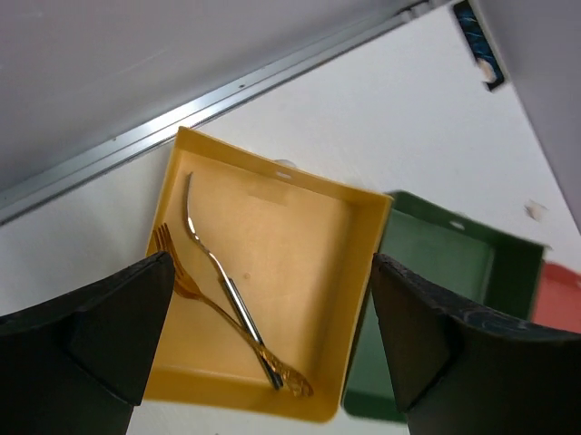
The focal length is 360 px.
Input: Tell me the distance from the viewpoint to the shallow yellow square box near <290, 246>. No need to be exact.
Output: I'd say 34 cm.
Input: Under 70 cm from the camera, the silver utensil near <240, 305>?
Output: yes
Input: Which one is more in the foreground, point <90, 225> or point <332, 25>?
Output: The closer one is point <90, 225>.
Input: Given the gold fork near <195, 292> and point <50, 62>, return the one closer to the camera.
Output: Point <50, 62> is nearer.
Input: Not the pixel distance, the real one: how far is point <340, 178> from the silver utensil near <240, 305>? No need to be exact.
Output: My estimate is 16 cm.
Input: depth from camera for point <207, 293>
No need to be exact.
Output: About 32 cm from the camera.
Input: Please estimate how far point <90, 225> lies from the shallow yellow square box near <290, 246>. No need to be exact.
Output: approx 18 cm
